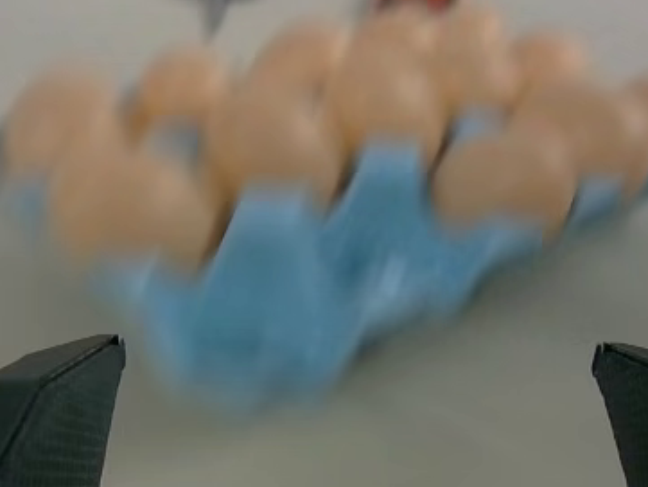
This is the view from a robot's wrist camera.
* **sensor-to-spot at <65, 146> distance (m):** 0.190
* **spatial distance the spot at <175, 112> to the spot at <65, 146> (m):** 0.032
* **farther one between the spot at <175, 112> and the spot at <63, 426>:** spot at <175, 112>
* **sensor-to-spot at <180, 318> distance (m):** 0.164
* **more remote of the spot at <534, 169> and the spot at <257, 248>:** spot at <534, 169>
* **the spot at <216, 133> z distance from camera (m):** 0.184
* **the spot at <216, 133> distance from the spot at <63, 426> (m):** 0.117
